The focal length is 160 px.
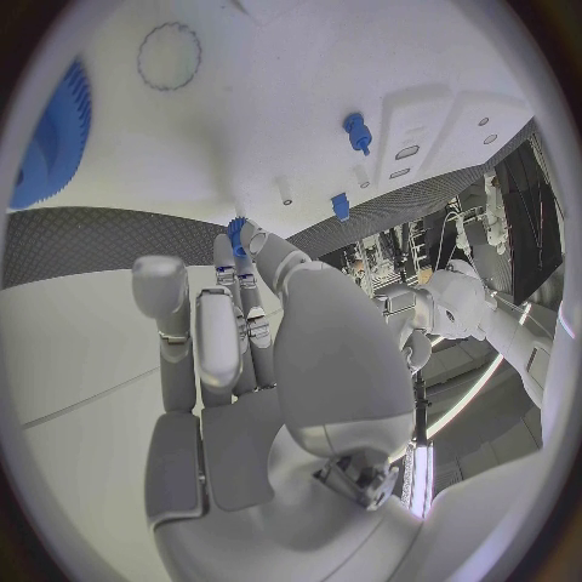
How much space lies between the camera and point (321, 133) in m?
0.088

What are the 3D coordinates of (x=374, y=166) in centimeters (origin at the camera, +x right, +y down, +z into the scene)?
(8.9, -9.9, 13.2)

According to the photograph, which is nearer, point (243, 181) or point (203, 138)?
point (203, 138)

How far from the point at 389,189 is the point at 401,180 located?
3.1 centimetres

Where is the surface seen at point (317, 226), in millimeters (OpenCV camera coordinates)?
(57, -92, 281)

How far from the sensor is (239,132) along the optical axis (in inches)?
2.82

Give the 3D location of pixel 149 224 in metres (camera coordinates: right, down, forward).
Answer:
(-0.121, -0.047, 0.113)

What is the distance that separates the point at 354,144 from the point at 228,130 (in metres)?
0.077

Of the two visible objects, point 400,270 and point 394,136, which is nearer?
point 394,136

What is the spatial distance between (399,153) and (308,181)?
0.090 m

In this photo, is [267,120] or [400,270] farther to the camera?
[400,270]

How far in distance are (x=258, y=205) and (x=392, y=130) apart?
129 mm

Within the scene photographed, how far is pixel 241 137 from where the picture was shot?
0.246ft

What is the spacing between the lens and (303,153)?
0.103m

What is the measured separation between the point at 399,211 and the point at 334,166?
31.4cm

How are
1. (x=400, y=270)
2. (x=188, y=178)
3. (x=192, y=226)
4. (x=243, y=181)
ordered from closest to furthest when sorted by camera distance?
(x=188, y=178) < (x=243, y=181) < (x=192, y=226) < (x=400, y=270)

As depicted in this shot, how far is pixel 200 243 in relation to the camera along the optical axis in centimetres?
19.2

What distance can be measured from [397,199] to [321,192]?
19.3cm

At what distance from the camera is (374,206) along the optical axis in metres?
0.263

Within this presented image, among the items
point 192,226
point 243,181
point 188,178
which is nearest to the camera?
point 188,178

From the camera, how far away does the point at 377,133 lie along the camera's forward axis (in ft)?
0.294

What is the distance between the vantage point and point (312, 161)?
4.49 inches

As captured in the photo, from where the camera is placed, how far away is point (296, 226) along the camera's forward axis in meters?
0.246
